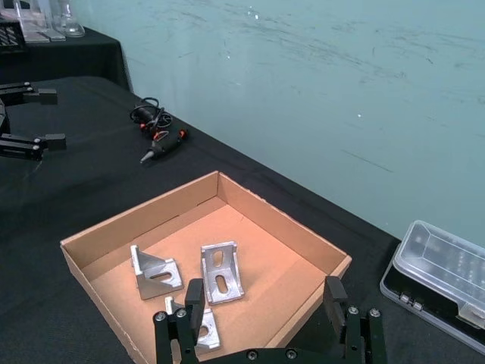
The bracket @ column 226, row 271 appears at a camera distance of 12.0 in.
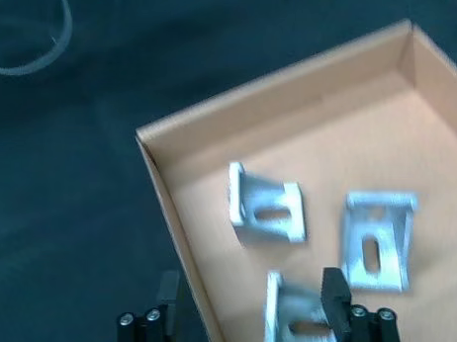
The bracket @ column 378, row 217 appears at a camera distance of 8.7 in.
